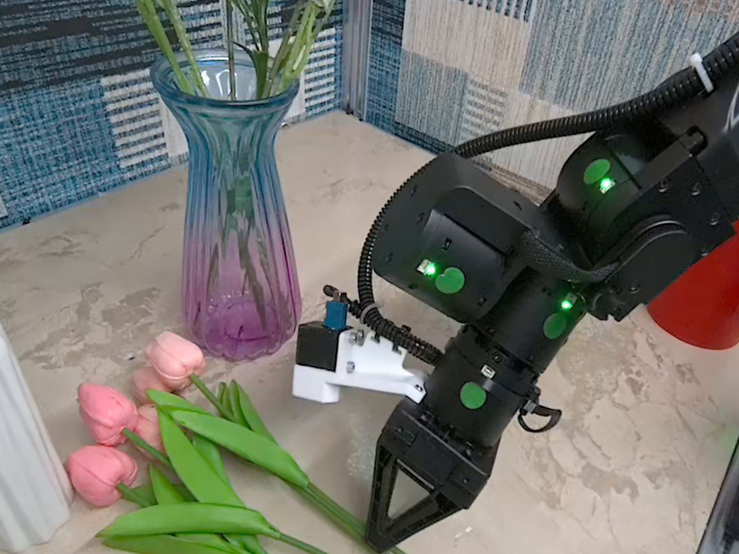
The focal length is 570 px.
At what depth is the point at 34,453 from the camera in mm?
346

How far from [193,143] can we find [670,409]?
1.518ft

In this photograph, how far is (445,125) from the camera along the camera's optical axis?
960 millimetres

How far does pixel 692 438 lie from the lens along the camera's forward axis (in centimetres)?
48.3

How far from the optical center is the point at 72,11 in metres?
0.676

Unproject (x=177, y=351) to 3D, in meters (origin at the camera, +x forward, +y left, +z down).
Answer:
(0.445, 0.144, 0.056)

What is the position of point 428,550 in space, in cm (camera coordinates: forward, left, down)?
(38.6, -4.2, 18.3)

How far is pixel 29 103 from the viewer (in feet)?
2.192

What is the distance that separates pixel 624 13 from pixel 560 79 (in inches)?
4.31

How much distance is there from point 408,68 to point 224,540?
0.786 m

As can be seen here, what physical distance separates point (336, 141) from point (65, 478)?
627mm

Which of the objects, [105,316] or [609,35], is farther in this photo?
[609,35]

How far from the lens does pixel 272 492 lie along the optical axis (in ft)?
1.357

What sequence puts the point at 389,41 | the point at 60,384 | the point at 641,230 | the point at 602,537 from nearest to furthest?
the point at 641,230
the point at 602,537
the point at 60,384
the point at 389,41

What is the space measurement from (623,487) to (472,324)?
238 millimetres

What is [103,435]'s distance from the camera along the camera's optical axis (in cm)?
39.4

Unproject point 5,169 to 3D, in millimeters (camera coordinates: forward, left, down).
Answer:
(671, 392, -104)

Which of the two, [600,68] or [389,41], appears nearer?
[600,68]

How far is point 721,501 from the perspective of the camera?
1.415 feet

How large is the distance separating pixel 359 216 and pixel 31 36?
0.381 m

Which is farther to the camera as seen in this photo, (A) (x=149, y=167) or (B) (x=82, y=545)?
(A) (x=149, y=167)

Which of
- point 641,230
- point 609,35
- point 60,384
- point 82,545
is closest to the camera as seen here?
point 641,230

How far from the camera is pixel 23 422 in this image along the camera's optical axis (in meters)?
0.333
